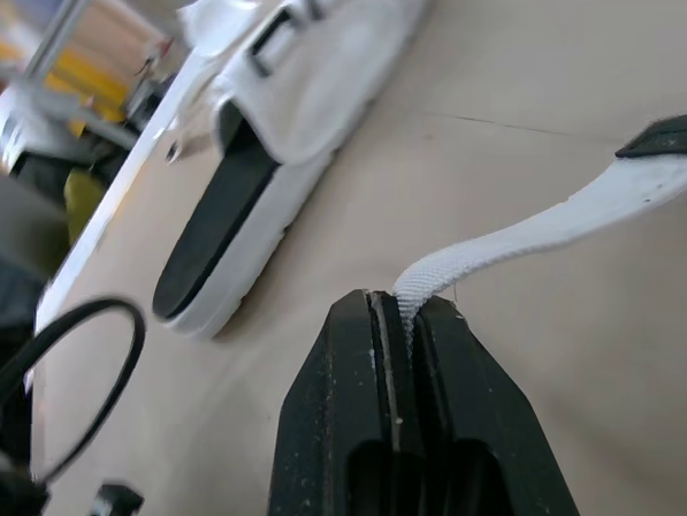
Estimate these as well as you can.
From where this photo was taken, how far away is pixel (266, 202), in cm? A rough figure will do.
roughly 23 cm
Camera-to-pixel (331, 103) range, in cm? A rough figure will do.
roughly 24 cm
Which one is closer to the lens, pixel (418, 115) or pixel (452, 329), in this image?
pixel (452, 329)
Need depth of pixel (281, 316) from the camera. (in cm) A rough figure will do.
roughly 22 cm
delta depth pixel (265, 287) vs pixel (421, 303), in cm? A rough figure will do.
roughly 17 cm
How much is the distance from pixel (421, 303) to pixel (331, 103), in cm? A rough figure will do.
roughly 19 cm
Give the 3D distance separating pixel (452, 329) and pixel (418, 115). (in cm) A rough figure will do.
roughly 17 cm
